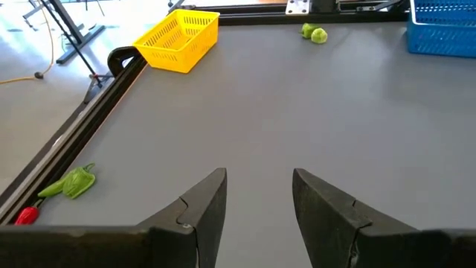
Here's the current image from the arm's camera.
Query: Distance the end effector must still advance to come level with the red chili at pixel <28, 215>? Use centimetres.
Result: Around 13.4 centimetres.
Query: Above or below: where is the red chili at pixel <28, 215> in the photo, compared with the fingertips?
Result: Below.
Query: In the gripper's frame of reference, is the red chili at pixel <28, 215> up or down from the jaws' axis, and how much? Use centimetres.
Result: 12.7 centimetres down.
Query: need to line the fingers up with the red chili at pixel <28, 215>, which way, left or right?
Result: Left.
